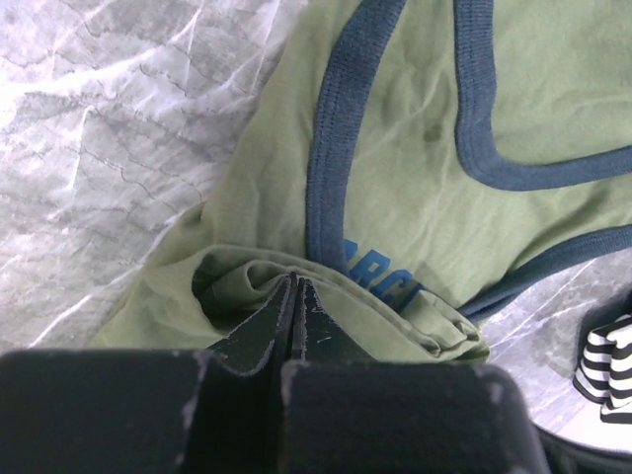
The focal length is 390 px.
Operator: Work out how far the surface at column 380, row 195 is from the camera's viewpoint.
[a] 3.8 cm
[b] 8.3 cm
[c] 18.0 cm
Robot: c
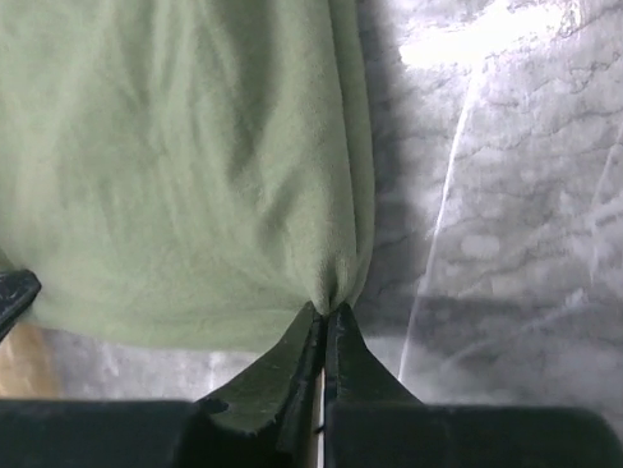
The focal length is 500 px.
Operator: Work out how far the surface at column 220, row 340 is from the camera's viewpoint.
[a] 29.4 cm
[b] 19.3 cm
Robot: b
